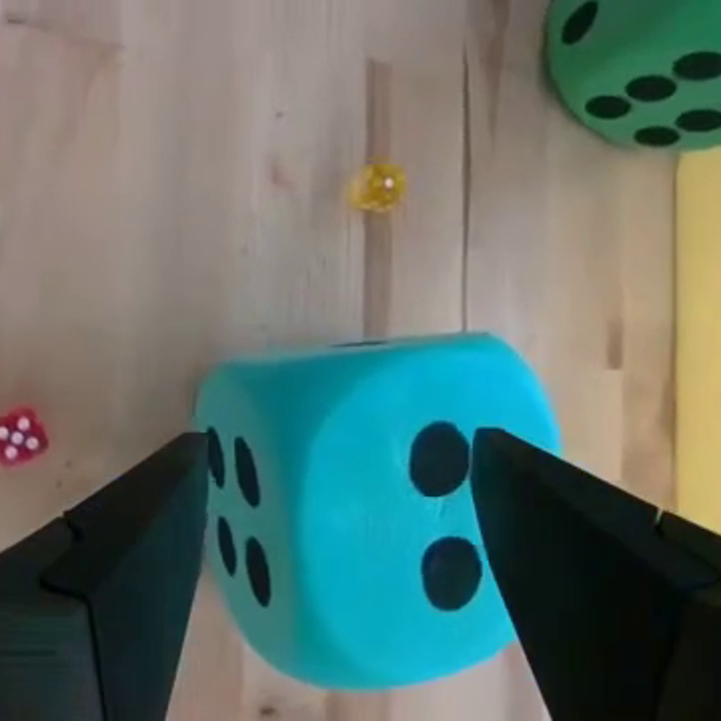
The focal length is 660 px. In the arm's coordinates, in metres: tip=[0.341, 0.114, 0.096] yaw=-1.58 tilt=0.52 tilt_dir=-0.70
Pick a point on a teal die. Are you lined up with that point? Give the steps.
Teal die: at (339, 423)
Where the gripper would land: (281, 449)
Offset right in the picture ≈ 0.013 m
Offset up in the picture ≈ 0.006 m
Picture right, in the arm's axes = (cos(yaw), sin(yaw)) = (cos(-1.58), sin(-1.58)) = (-0.009, -1.000)
Picture up, in the arm's axes = (-sin(yaw), cos(yaw)) = (1.000, -0.009)
Move = offset right × picture right + offset up × picture up = 0.013 × (-0.009, -1.000) + 0.006 × (1.000, -0.009) = (0.006, -0.013) m
New position = tip + move = (0.341, 0.114) + (0.006, -0.013) = (0.347, 0.101) m
Distance to move = √(0.006² + (-0.013)²) = 0.014 m
Lined up (within 0.02 m)? 0.014 < 0.02, so yes
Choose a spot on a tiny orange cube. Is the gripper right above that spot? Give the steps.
Tiny orange cube: at (379, 187)
Where the gripper would land: (281, 449)
Offset right in the picture ≈ 0.059 m
Offset up in the picture ≈ 0.085 m
Picture right, in the arm's axes = (cos(yaw), sin(yaw)) = (cos(-1.58), sin(-1.58)) = (-0.009, -1.000)
Picture up, in the arm's axes = (-sin(yaw), cos(yaw)) = (1.000, -0.009)
Move = offset right × picture right + offset up × picture up = 0.059 × (-0.009, -1.000) + 0.085 × (1.000, -0.009) = (0.084, -0.060) m
New position = tip + move = (0.341, 0.114) + (0.084, -0.060) = (0.425, 0.054) m
Distance to move = √(0.084² + (-0.060)²) = 0.103 m
Lined up (within 0.02 m)? 0.103 ≥ 0.02, so no
